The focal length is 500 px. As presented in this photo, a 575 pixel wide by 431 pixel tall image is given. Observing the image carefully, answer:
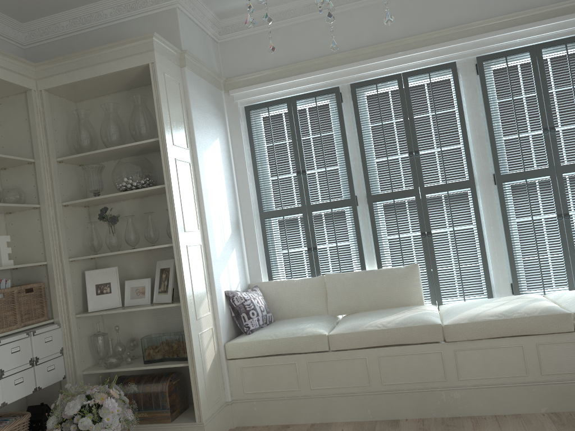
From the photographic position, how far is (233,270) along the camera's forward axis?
4100 millimetres

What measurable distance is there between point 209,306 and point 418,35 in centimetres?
272

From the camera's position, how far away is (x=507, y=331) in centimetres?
319

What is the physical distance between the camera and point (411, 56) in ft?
13.5

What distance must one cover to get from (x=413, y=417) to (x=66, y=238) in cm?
275

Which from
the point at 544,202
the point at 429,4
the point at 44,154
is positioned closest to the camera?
the point at 44,154

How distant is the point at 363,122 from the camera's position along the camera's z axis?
4.26 meters

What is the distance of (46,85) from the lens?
359 cm

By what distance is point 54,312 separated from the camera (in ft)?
11.5

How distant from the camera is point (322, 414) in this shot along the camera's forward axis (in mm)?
3502

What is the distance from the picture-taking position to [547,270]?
3837 mm

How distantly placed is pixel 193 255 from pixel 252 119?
1.51 metres

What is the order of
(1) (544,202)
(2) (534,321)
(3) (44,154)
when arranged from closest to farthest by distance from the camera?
1. (2) (534,321)
2. (3) (44,154)
3. (1) (544,202)

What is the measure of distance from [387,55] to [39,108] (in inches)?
108

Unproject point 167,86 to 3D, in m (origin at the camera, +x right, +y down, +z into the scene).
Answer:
(-0.84, -0.91, 3.49)

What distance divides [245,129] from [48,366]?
2472mm

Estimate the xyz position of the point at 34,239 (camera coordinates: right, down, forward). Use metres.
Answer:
(-1.82, 0.18, 3.58)

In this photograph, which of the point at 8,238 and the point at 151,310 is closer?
the point at 8,238

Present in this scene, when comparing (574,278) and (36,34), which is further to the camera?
(36,34)

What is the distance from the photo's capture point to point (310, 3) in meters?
4.30

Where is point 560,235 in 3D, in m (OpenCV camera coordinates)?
(2.09, 0.16, 3.81)

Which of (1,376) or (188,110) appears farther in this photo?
(188,110)

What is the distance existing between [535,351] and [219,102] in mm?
3098
